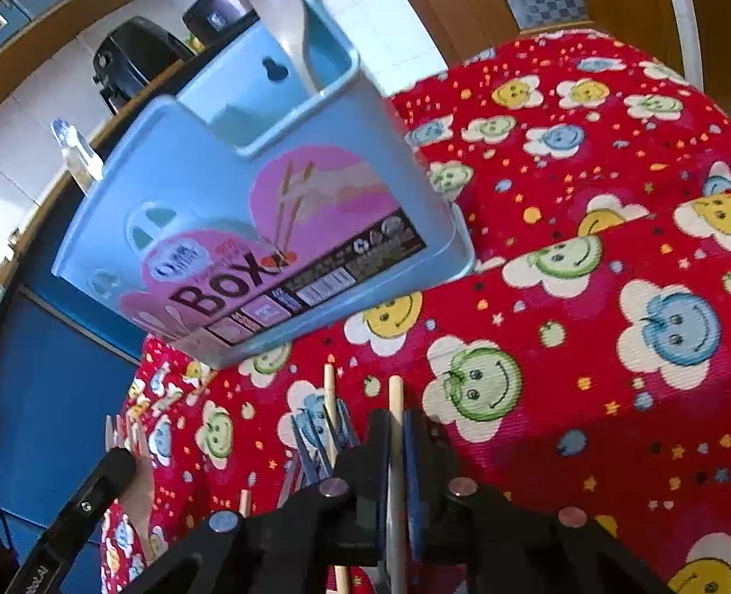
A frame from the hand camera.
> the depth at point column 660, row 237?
~9.6 cm
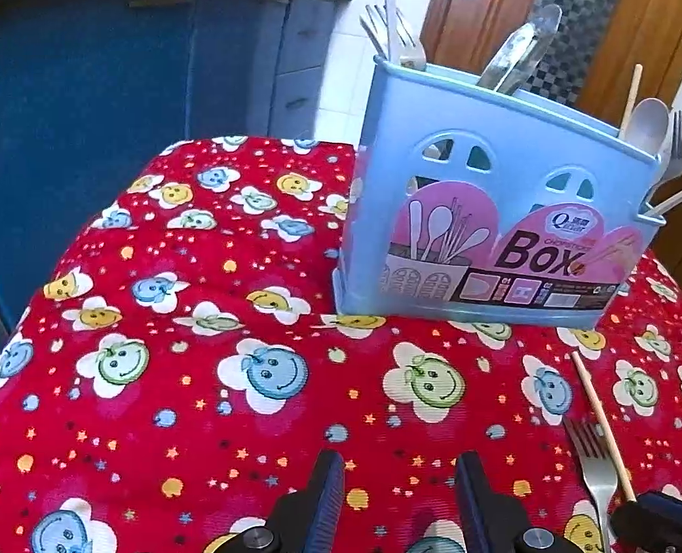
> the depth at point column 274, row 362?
~17.7 cm
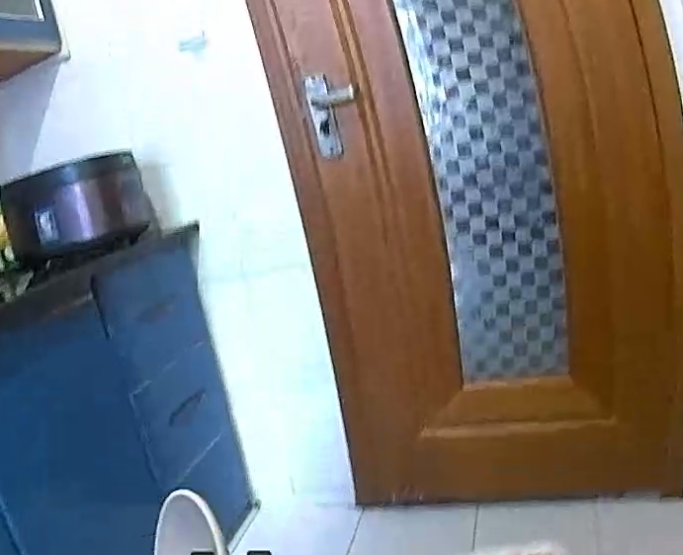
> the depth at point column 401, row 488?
~144.6 cm
